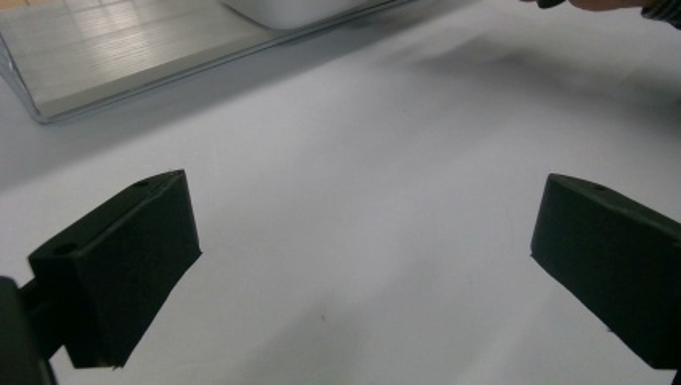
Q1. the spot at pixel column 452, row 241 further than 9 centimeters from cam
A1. Yes.

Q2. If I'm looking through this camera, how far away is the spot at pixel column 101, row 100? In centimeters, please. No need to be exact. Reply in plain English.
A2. The estimated depth of the spot at pixel column 101, row 100 from the camera is 22 centimeters.

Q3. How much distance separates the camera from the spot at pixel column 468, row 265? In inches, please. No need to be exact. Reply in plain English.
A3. Relative to the camera, the spot at pixel column 468, row 265 sits at a depth of 6 inches.

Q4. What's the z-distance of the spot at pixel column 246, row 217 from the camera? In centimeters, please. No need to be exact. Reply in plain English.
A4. The camera is separated from the spot at pixel column 246, row 217 by 17 centimeters.

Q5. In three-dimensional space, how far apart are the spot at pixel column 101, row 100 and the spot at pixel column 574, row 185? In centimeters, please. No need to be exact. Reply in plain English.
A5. The distance from the spot at pixel column 101, row 100 to the spot at pixel column 574, row 185 is 25 centimeters.

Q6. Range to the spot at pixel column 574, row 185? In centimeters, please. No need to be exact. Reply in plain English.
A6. The estimated depth of the spot at pixel column 574, row 185 from the camera is 8 centimeters.

